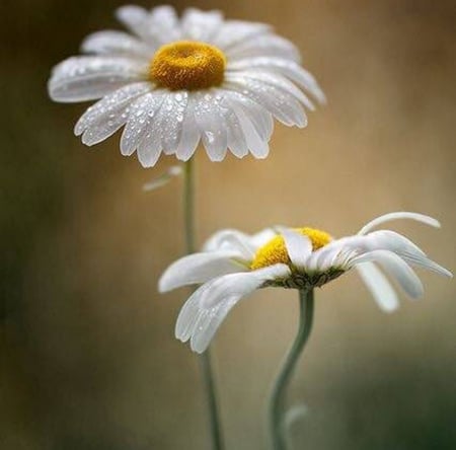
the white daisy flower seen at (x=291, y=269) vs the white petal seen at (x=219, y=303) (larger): The white daisy flower.
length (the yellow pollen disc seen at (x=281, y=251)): 13 mm.
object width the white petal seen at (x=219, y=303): 5 mm.
